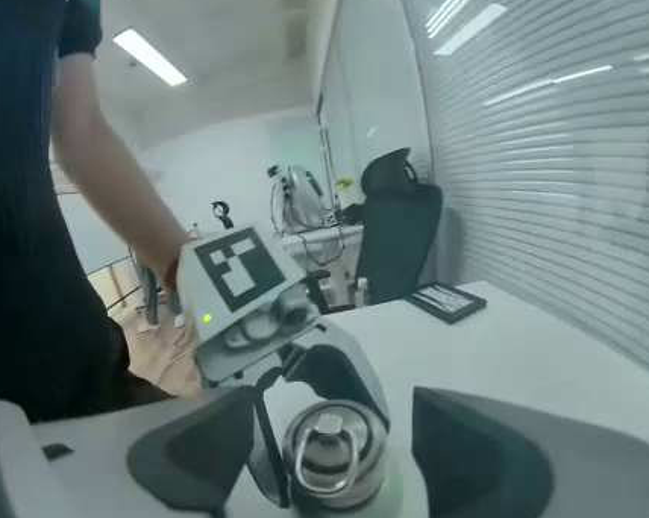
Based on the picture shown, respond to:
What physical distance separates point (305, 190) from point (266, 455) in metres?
1.407

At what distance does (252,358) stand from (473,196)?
2.249 feet

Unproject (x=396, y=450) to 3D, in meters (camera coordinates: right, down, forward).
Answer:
(0.076, 0.202, 0.188)

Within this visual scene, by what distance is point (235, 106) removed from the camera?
11.355 ft

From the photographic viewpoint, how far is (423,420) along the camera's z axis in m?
0.070

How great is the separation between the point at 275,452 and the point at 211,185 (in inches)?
170.84

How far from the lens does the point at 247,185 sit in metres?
3.787

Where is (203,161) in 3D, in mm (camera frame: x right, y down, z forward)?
(-2098, -1734, 3626)

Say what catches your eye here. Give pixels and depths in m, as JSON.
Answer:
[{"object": "black office chair", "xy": [399, 234], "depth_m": 0.797}]

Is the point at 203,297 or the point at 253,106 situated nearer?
the point at 203,297

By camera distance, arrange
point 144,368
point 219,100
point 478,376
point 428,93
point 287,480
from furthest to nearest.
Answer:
1. point 219,100
2. point 144,368
3. point 428,93
4. point 478,376
5. point 287,480

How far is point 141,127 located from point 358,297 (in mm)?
5031

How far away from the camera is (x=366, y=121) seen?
1326mm

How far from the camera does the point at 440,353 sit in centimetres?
31.5

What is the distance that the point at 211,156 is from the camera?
11.889 feet

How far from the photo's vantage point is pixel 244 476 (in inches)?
7.03

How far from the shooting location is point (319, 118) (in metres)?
3.468
